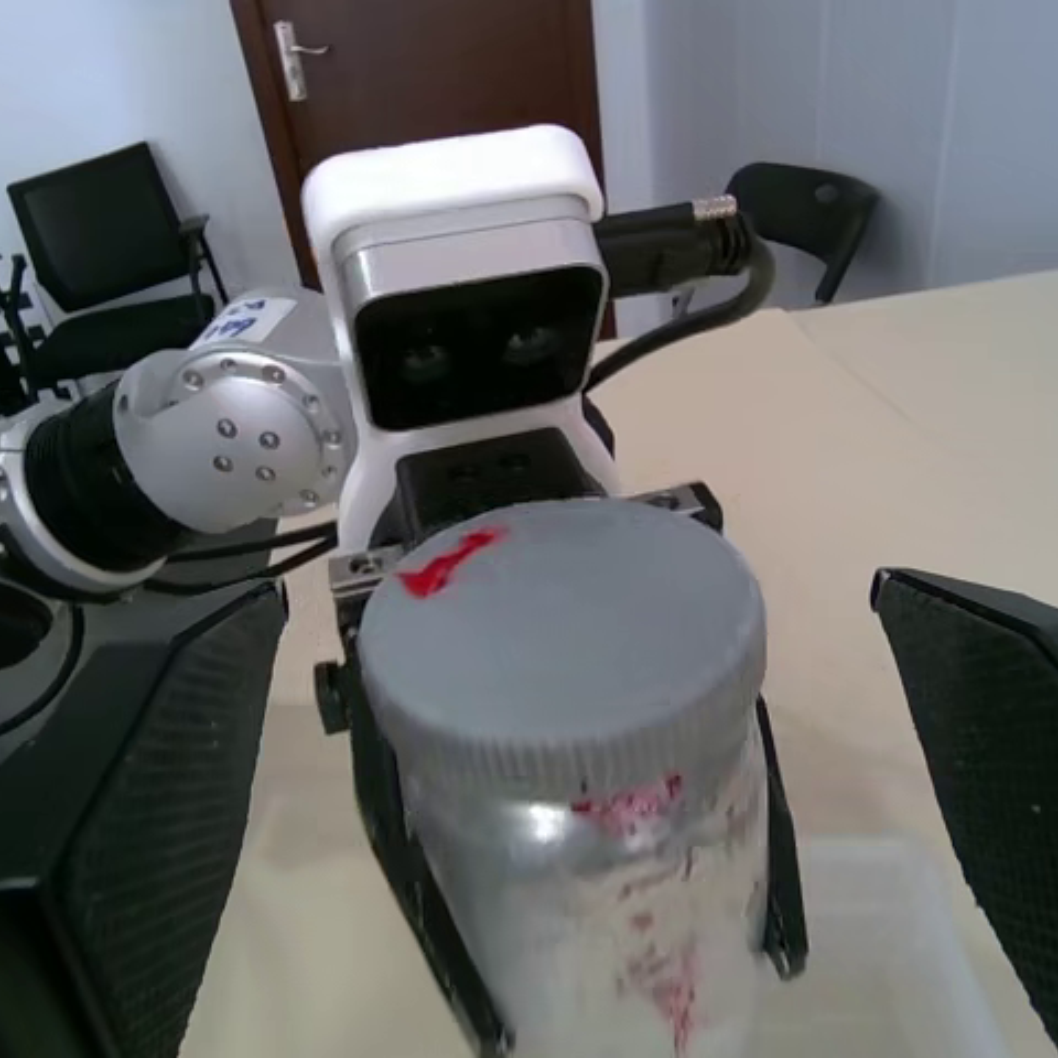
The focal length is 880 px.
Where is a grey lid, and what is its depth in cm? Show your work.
Location: (585, 660)
Edges: (360, 650), (763, 650)
Span in the image = 763 - 360 = 403 px
Actual span ≈ 4.3 cm
Depth = focal length × actual span / span in the image = 880 × 4.3 / 403 = 9.4 cm
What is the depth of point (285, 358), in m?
0.24
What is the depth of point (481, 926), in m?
0.10
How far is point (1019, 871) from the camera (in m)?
0.08
